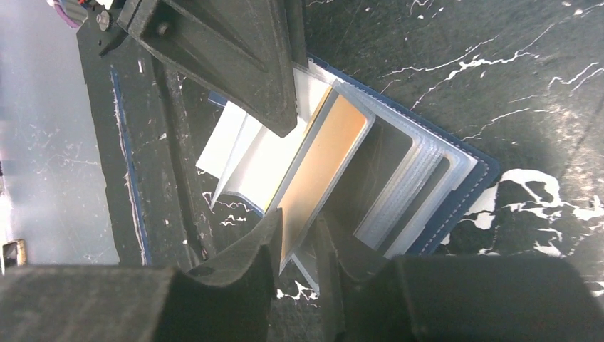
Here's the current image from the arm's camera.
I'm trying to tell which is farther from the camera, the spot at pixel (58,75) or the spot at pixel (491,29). the spot at pixel (58,75)
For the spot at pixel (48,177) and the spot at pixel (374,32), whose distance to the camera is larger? the spot at pixel (48,177)
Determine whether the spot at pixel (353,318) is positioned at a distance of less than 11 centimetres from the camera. yes
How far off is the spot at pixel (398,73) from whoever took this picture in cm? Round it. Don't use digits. sixteen centimetres
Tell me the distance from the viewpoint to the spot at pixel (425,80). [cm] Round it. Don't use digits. fifteen centimetres
